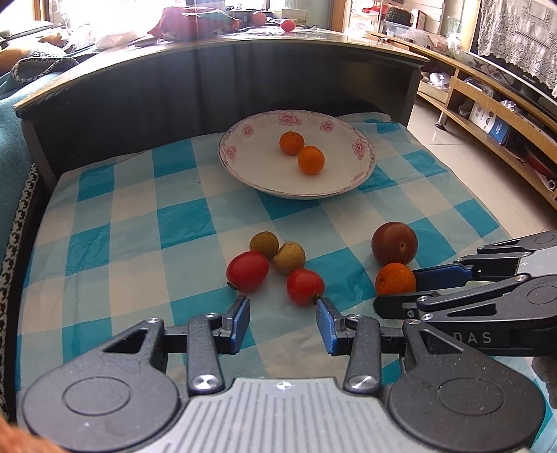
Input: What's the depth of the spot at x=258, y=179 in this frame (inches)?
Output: 11.3
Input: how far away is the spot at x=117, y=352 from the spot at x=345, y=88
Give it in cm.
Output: 42.8
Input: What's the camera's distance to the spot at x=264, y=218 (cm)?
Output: 26.5
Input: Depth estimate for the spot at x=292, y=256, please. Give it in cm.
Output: 21.2
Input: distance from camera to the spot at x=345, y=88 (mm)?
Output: 371
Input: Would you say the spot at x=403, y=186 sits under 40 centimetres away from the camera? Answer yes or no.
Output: yes
